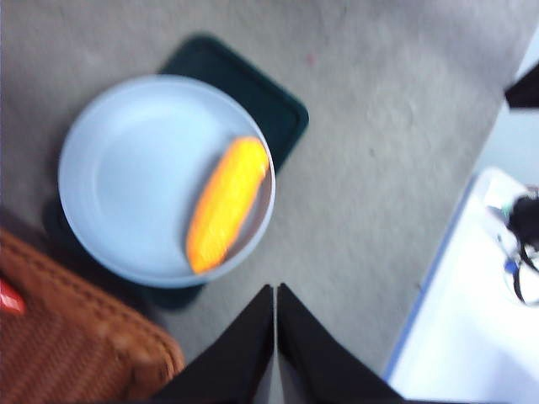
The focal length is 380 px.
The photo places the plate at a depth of 15.4 inches.
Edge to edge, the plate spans 8.0 inches.
